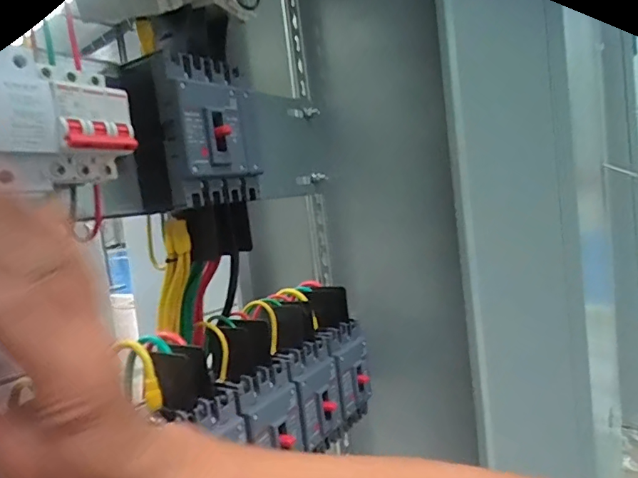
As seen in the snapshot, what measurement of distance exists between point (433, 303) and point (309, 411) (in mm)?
284

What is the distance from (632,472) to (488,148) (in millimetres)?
1176

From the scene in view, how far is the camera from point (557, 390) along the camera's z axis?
1.400 meters

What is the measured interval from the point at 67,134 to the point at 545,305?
1212 mm

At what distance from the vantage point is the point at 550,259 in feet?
3.706

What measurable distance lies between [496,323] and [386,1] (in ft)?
3.108

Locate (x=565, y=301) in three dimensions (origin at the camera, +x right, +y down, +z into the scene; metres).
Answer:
(0.627, 0.160, 1.247)

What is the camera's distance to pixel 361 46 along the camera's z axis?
0.682 metres

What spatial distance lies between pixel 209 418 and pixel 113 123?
0.255 meters

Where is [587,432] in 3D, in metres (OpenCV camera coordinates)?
(0.808, 0.583, 1.477)

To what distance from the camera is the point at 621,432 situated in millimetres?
1605

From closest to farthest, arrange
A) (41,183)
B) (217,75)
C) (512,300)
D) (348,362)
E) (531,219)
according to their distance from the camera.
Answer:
(41,183), (217,75), (348,362), (531,219), (512,300)

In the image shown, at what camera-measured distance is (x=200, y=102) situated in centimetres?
42.3

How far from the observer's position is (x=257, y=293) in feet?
2.662

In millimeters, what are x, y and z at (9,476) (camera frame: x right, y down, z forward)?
(-127, 97, 202)

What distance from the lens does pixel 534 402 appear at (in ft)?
4.706

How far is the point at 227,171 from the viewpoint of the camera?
444mm

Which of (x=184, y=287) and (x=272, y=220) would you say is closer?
(x=184, y=287)

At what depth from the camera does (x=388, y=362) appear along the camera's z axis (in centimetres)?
79.9

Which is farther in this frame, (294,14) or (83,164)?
(294,14)

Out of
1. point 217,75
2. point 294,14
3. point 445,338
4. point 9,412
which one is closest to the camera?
point 9,412

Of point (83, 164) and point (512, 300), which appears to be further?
point (512, 300)

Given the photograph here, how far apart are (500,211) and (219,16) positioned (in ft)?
2.563
